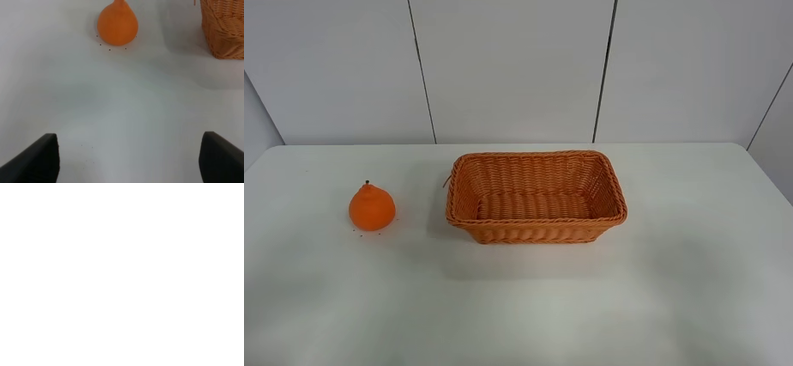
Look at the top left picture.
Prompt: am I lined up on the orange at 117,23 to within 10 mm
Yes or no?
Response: no

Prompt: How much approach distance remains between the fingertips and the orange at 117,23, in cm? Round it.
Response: 35

